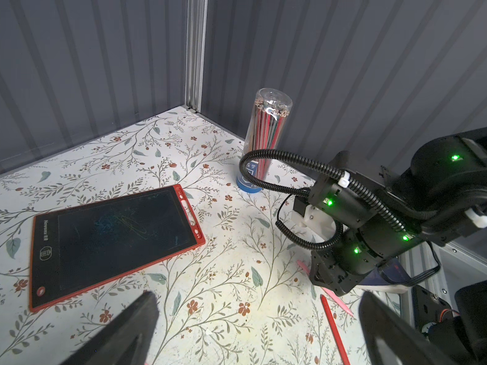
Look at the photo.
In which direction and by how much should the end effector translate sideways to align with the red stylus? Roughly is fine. 11 cm right
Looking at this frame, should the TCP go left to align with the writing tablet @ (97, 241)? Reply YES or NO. YES
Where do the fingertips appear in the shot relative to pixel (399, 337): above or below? Above
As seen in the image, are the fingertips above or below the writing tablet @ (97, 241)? Below
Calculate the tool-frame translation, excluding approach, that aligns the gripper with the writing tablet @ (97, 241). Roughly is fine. 24 cm left, 13 cm down
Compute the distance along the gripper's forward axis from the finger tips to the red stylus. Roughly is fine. About 17 cm
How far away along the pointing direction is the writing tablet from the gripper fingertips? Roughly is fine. About 18 cm
